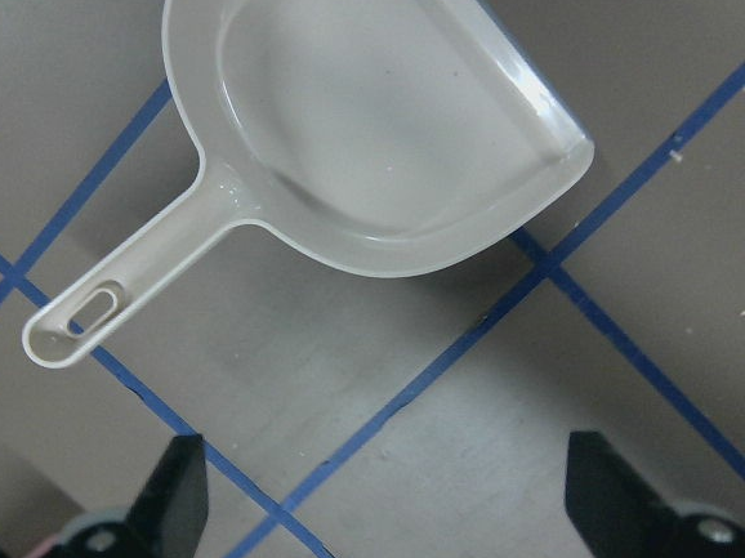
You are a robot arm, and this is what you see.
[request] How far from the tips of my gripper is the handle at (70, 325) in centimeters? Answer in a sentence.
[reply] The gap between the jaw tips and the handle is about 21.5 centimeters.
